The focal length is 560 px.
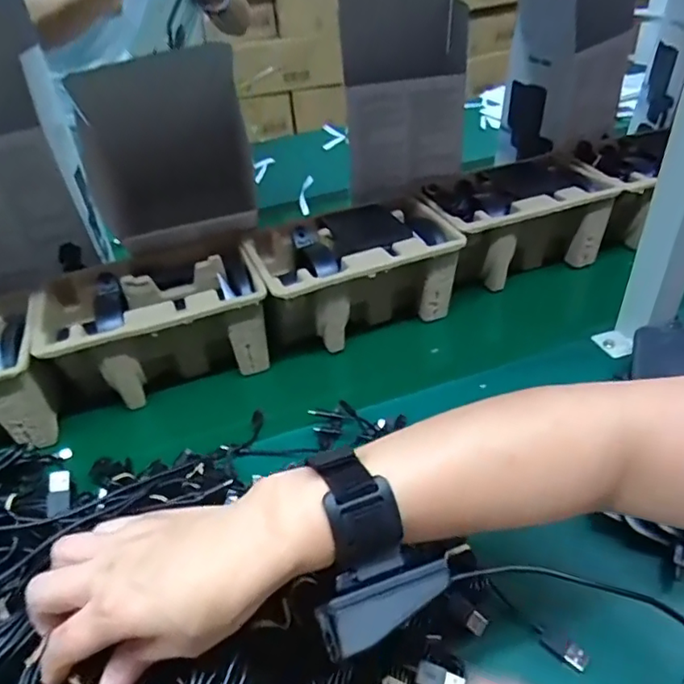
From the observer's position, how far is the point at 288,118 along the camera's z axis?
2156 mm

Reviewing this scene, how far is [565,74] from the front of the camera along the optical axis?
0.764 metres

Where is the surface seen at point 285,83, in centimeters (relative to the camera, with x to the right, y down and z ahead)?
(-20.8, -95.9, 206.9)

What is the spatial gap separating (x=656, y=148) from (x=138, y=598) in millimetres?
813

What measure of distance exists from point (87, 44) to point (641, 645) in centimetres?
119.3

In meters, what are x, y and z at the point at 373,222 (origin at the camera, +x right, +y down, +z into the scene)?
(0.037, -0.141, 0.658)

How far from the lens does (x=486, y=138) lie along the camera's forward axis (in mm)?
1116

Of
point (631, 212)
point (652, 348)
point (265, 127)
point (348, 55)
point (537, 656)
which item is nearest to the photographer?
point (537, 656)

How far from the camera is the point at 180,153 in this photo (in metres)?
0.606

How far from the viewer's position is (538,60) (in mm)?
753

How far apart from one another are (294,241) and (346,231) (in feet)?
0.204

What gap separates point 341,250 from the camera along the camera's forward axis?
629 millimetres

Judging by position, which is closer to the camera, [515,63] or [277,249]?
[277,249]

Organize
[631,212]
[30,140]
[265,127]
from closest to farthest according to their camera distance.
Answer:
[30,140], [631,212], [265,127]

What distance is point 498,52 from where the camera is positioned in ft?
6.829

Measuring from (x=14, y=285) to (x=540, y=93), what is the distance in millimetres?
761

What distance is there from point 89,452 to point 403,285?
37.2 centimetres

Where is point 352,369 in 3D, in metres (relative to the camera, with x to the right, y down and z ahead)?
(0.013, 0.031, 0.645)

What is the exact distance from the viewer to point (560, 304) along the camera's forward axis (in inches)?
29.38

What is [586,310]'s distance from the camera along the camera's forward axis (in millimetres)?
745

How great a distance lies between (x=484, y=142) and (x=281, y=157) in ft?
1.325

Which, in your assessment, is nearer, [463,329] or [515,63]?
[463,329]

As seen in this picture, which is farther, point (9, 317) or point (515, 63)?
point (515, 63)
